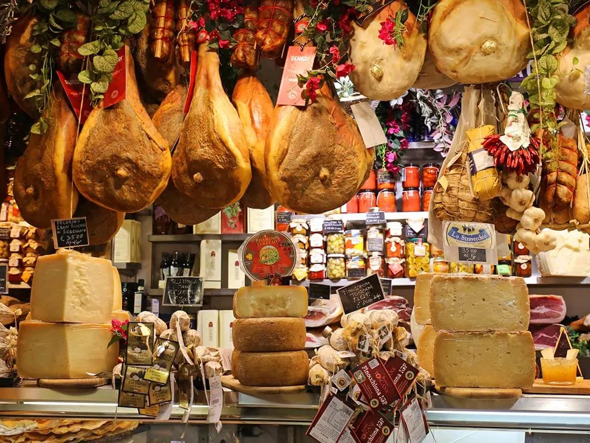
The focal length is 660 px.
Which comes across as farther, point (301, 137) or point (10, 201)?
point (10, 201)

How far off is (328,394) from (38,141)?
4.39 ft

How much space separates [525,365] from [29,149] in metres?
1.87

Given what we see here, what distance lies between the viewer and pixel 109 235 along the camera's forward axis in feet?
8.57

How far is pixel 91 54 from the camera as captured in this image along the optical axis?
7.62 ft

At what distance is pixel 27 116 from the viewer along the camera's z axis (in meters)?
2.80

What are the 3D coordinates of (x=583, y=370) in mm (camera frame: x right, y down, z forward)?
(1611, 834, 3667)

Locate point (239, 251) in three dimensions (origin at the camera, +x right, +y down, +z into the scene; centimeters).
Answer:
(-21, 11, 251)

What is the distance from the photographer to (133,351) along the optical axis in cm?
219

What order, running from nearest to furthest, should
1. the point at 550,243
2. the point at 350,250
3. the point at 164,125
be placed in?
the point at 550,243 → the point at 164,125 → the point at 350,250

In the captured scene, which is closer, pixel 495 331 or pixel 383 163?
pixel 495 331

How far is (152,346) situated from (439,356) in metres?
0.96

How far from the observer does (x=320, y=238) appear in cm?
484

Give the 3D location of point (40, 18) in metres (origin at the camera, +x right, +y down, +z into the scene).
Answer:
(-0.90, -0.72, 2.36)

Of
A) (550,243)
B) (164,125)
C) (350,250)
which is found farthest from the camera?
(350,250)

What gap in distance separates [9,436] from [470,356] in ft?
5.80

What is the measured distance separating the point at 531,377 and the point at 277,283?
0.94 metres

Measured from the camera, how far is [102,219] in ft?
8.47

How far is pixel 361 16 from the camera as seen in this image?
7.13 feet

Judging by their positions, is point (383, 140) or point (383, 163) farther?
point (383, 163)

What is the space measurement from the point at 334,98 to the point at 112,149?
2.52ft

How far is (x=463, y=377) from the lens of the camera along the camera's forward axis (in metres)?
2.19

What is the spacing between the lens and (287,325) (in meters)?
2.34
